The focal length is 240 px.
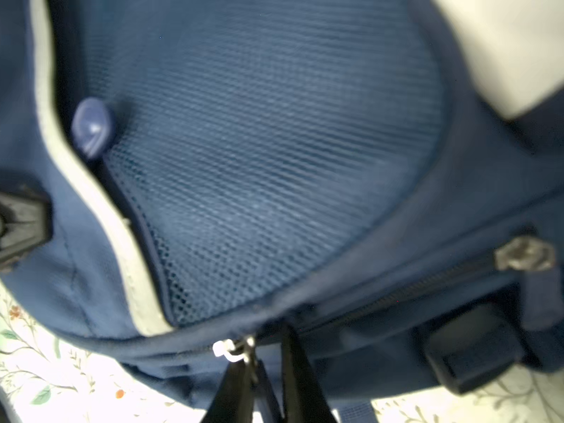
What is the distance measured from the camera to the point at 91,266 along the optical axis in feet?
0.290

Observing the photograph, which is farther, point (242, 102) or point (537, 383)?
point (537, 383)

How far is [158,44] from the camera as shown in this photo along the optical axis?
8.3 centimetres

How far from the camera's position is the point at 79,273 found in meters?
0.092

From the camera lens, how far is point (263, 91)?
2.81 inches

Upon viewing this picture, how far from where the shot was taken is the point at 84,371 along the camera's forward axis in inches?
8.81

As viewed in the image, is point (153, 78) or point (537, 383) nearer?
point (153, 78)

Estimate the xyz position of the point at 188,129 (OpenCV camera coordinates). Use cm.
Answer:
(-3.1, -2.5, 7.6)

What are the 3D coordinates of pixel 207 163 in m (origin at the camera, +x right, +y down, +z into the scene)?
(-0.024, -0.014, 0.074)

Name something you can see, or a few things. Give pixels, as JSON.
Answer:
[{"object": "mesh pocket", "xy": [256, 165]}]

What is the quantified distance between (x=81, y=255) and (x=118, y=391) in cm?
19.8

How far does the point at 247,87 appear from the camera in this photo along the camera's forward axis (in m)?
0.073

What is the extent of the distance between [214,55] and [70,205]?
7.2 cm

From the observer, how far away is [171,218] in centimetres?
7.7

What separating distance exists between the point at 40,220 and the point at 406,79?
12.4cm

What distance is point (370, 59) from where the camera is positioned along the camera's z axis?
0.065 m

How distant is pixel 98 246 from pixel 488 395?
0.224 metres

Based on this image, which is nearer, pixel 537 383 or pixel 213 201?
pixel 213 201
